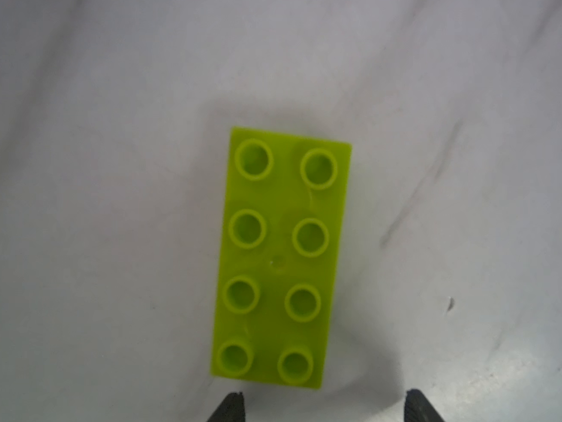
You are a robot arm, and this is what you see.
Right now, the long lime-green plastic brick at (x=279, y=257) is 0.05 m from the gripper tips.
